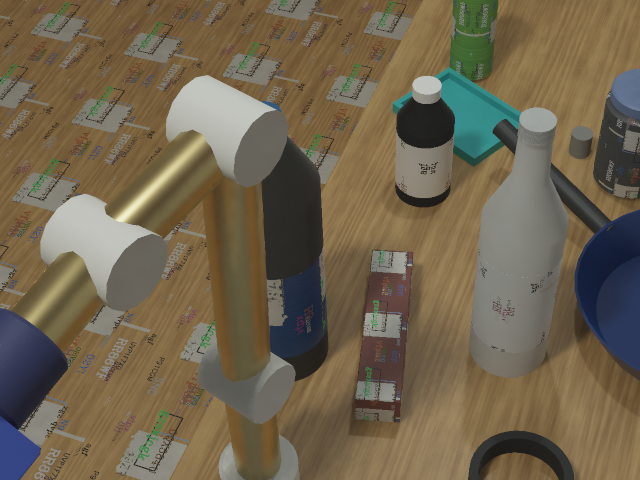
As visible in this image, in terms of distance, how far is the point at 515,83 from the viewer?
4.717 ft

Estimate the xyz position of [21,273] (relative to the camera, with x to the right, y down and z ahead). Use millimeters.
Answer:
(-531, 60, 2077)

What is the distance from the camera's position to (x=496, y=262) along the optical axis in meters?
1.030

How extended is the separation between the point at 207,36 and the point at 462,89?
1.198 metres

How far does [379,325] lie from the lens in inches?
45.06

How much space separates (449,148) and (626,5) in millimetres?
443

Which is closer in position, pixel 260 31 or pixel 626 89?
pixel 626 89

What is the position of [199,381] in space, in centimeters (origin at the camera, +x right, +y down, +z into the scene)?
(-9.8, 11.5, 94.6)

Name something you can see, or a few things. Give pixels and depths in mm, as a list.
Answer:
- box [384,337]: 1134 mm

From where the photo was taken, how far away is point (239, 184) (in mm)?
773

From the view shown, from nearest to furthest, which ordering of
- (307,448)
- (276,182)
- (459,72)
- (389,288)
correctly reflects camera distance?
(276,182), (307,448), (389,288), (459,72)

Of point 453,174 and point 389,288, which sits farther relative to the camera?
point 453,174

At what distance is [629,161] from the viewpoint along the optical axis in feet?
4.105

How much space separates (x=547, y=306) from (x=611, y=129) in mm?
264

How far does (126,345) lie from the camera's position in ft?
6.427

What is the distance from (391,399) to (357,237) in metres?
0.242

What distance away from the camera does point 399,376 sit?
1.102 metres

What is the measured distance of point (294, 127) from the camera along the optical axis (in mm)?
2314
